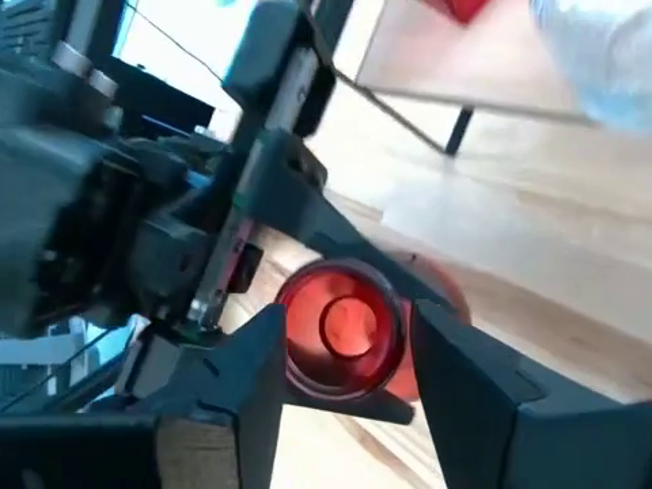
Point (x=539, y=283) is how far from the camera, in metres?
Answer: About 0.331m
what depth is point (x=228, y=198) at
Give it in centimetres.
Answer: About 15.0cm
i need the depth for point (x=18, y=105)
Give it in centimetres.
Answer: About 10.0cm
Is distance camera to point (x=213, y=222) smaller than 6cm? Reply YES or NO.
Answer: NO
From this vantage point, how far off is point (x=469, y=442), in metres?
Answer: About 0.075m
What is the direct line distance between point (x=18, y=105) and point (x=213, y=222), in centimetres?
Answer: About 6.6cm
